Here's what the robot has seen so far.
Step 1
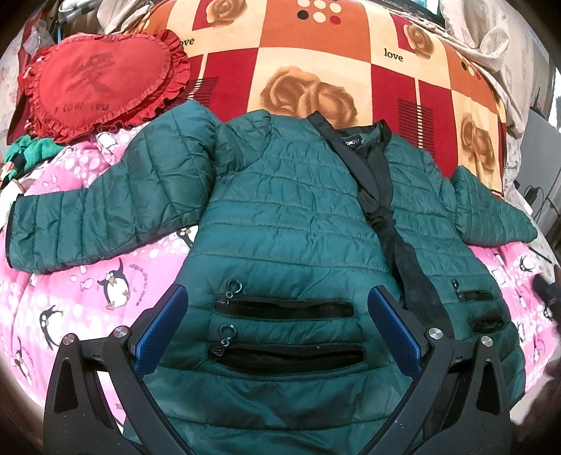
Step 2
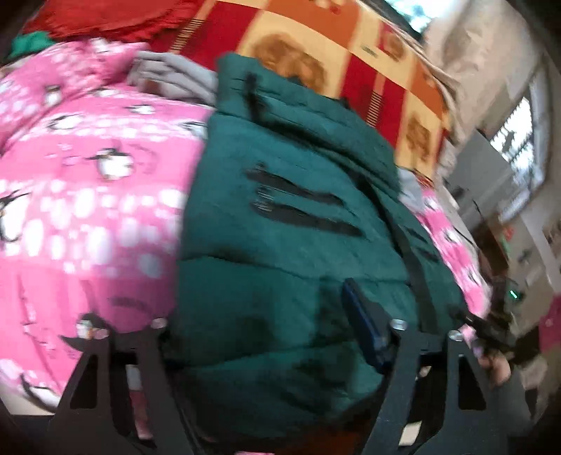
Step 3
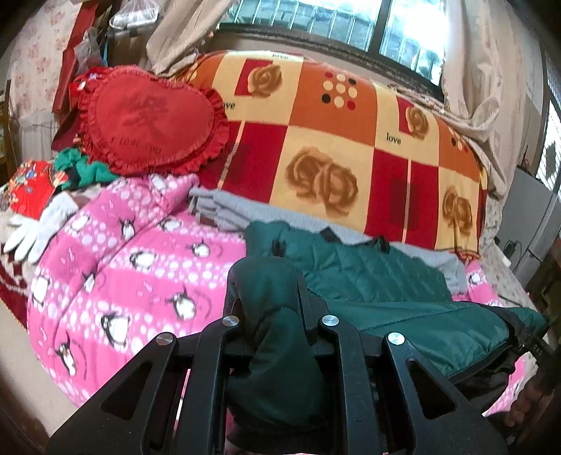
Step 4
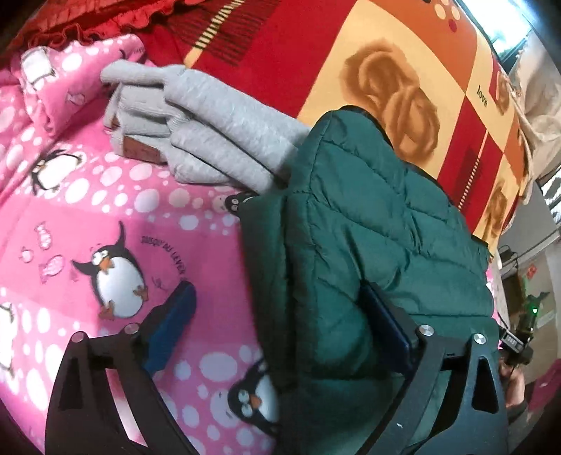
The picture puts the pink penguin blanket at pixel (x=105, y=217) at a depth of 10.8 centimeters.
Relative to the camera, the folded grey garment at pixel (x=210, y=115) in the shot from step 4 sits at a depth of 12.4 centimeters.
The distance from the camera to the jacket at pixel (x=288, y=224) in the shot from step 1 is 22.7 centimeters.
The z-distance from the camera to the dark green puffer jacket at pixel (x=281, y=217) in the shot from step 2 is 15.7 centimeters.
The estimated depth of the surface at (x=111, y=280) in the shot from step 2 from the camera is 9.4 centimeters.
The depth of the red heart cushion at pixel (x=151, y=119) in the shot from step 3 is 41.0 centimeters.
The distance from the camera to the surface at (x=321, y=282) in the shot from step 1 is 17.8 centimeters.
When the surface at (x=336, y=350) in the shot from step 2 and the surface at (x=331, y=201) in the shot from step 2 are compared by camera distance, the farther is the surface at (x=331, y=201) in the shot from step 2.
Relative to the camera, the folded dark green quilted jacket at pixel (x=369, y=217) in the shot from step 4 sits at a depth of 11.6 centimeters.
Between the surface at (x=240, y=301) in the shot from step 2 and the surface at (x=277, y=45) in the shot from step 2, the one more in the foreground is the surface at (x=240, y=301) in the shot from step 2.
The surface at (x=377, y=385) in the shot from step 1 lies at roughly 10.8 centimeters from the camera.
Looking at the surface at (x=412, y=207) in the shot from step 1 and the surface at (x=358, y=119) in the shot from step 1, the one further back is the surface at (x=358, y=119) in the shot from step 1.
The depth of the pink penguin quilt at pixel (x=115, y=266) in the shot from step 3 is 28.8 centimeters.
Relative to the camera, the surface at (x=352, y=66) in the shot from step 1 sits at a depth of 35.6 centimeters.
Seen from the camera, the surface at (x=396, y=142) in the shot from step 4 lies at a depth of 25.1 centimeters.
